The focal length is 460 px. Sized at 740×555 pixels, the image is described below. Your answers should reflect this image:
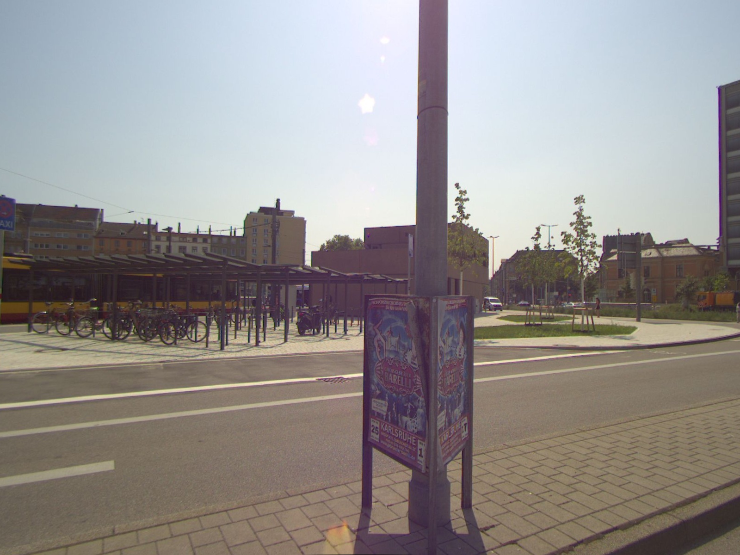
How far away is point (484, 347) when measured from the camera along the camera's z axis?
1241 cm

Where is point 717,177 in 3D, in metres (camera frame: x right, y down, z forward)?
(60.80, -16.82, 80.84)

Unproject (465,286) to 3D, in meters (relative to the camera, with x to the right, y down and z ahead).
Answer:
(8.57, 0.77, 40.93)

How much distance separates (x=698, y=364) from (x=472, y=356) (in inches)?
182

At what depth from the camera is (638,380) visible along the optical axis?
780 centimetres

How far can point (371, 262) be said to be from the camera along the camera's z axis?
104 feet

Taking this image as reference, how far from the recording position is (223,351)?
11550 millimetres

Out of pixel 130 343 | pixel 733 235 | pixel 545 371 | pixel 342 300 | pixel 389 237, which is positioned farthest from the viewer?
pixel 733 235

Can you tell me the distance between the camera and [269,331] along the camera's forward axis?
58.4 ft

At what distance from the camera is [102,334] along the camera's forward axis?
49.0 feet

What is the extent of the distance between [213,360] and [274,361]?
4.66 feet

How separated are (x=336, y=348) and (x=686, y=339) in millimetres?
12162

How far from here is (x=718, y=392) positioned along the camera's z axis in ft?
22.4

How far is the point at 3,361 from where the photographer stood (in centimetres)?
931

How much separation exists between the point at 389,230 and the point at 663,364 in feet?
106

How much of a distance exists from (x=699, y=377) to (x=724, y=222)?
3602 inches

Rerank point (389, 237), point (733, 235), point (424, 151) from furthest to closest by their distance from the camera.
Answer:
point (733, 235)
point (389, 237)
point (424, 151)

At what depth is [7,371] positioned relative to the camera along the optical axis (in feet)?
27.0

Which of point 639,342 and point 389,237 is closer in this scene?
point 639,342

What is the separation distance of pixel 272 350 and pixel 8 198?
6.28 m

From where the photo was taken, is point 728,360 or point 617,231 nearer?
point 728,360

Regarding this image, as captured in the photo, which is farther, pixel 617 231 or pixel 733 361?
pixel 617 231

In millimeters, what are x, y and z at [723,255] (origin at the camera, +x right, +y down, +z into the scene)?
(61261, -3622, 79927)
